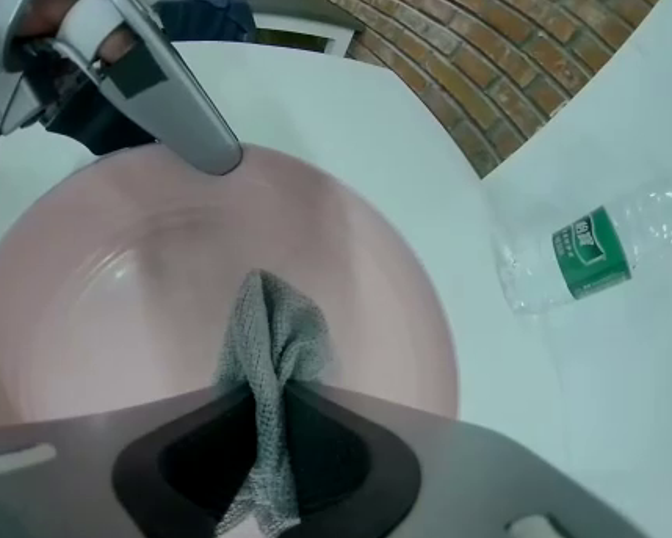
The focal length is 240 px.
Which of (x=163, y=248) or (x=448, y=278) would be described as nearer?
(x=163, y=248)

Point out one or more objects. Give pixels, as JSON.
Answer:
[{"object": "clear plastic bottle", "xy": [596, 248]}, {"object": "grey mesh cloth", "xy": [274, 342]}]

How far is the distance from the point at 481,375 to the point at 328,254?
166 millimetres

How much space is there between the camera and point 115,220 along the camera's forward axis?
0.304 feet

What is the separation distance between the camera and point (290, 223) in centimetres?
13.8

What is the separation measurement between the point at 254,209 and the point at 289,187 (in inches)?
0.97

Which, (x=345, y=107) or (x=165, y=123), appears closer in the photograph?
(x=165, y=123)

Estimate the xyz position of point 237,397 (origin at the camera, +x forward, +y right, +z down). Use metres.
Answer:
(0.080, -0.036, 0.051)

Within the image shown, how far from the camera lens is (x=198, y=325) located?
0.107m

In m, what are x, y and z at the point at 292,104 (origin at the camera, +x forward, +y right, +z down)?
(0.212, -0.037, -0.170)

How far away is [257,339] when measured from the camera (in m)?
0.098

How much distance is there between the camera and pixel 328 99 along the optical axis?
0.790 feet

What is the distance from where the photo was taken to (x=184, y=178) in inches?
4.35

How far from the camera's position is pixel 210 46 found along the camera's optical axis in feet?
0.687

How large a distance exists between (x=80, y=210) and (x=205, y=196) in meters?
0.073

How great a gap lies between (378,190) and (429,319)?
124 mm

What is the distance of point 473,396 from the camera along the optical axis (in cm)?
17.4

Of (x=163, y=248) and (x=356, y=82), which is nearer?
(x=163, y=248)
